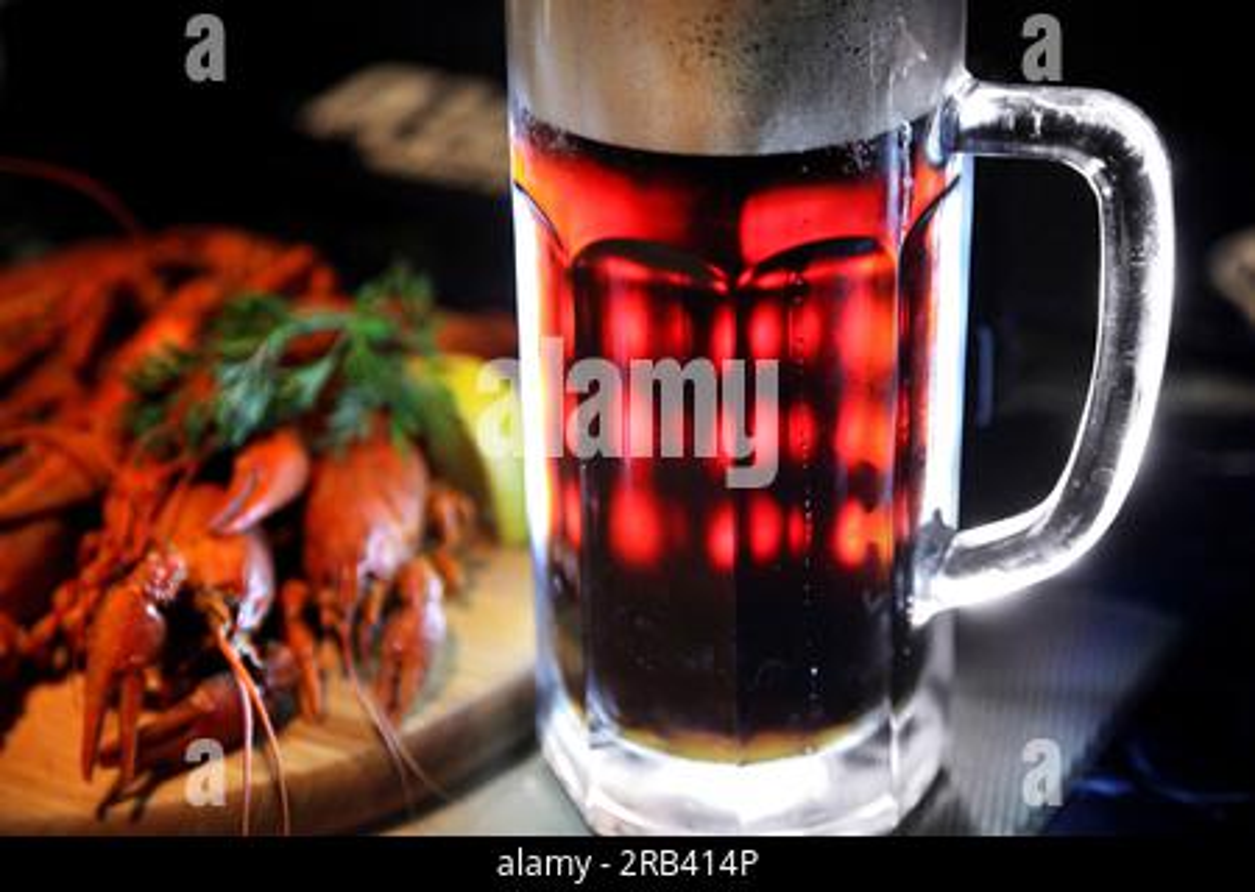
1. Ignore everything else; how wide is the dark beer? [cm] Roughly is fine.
7 centimeters
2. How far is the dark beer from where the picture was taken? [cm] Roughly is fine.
59 centimeters
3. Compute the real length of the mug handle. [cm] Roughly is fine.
9 centimeters
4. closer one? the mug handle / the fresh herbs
The mug handle
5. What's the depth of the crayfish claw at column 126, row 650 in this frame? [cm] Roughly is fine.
62 centimeters
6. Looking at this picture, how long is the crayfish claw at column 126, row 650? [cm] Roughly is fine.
5 centimeters
